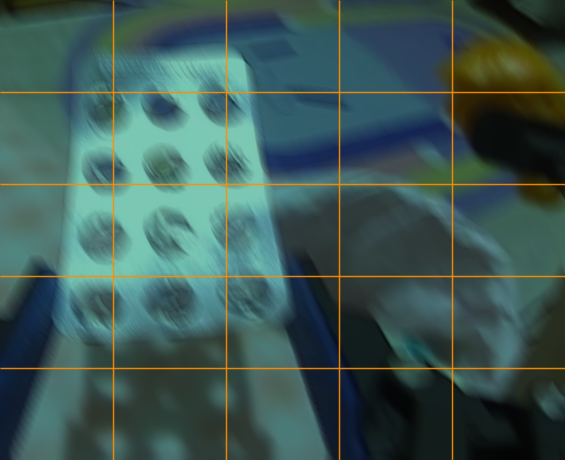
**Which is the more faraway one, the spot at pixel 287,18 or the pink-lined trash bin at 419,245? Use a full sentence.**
Comparing the pink-lined trash bin at 419,245 and the spot at pixel 287,18, the more distant object is the spot at pixel 287,18.

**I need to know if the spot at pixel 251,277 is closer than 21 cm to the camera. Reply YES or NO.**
YES.

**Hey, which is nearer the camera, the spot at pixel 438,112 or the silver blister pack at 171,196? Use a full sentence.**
When the spot at pixel 438,112 and the silver blister pack at 171,196 are compared by distance to the camera, the closer is the silver blister pack at 171,196.

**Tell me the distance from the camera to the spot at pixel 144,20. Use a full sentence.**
The distance between the lens and the spot at pixel 144,20 is 115.6 cm.

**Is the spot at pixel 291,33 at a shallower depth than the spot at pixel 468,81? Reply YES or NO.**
NO.

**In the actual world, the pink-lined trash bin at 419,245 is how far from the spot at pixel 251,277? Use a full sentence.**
Going straight from the pink-lined trash bin at 419,245 to the spot at pixel 251,277 covers 41.9 cm.

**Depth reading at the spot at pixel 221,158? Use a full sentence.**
The z-distance from the camera to the spot at pixel 221,158 is 13.2 cm.

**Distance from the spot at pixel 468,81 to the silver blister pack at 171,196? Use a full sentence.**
As the crow flies, the silver blister pack at 171,196 to the spot at pixel 468,81 is 9.5 cm.

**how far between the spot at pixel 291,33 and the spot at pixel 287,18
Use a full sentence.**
The actual distance between the spot at pixel 291,33 and the spot at pixel 287,18 is close to 9.0 cm.

